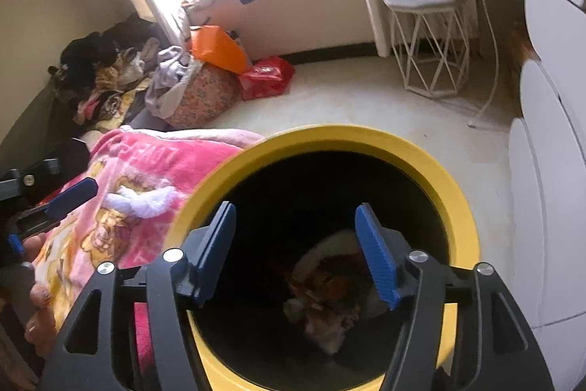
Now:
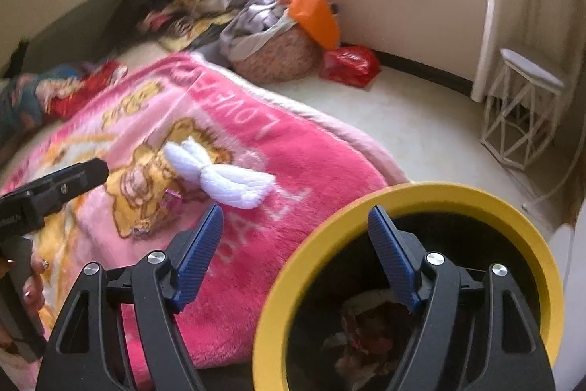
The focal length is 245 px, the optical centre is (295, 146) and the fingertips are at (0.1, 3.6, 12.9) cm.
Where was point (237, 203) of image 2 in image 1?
[154, 214]
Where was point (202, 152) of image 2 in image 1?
[130, 192]
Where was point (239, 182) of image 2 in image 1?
[153, 200]
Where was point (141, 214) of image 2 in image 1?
[107, 252]
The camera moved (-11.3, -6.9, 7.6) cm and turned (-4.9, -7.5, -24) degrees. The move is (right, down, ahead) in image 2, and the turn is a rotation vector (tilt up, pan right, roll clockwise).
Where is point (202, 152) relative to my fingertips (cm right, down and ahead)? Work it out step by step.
In image 1: (130, 192)
Lens distortion: too large to triangulate
Depth by eye ≈ 29.0 cm
Right of the camera ≈ -11.7 cm
Down from the camera ≈ 0.7 cm
From the fingertips = (right, down, depth) - fingertips = (-11.7, 0.7, 29.0) - (0.1, 3.6, 12.9) = (-11.8, -2.9, 16.1) cm
Between the fingers? no
